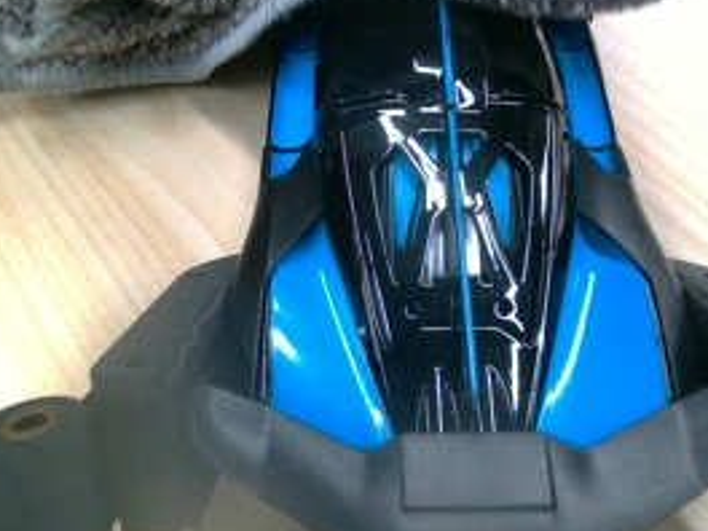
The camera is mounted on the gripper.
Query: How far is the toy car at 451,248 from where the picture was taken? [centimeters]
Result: It's 7 centimeters away.
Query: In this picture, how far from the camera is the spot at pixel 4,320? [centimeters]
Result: Looks like 12 centimeters.
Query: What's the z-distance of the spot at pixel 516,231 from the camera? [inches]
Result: About 3 inches from the camera.
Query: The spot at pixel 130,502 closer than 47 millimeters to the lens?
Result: No
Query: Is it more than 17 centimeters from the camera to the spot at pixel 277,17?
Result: No
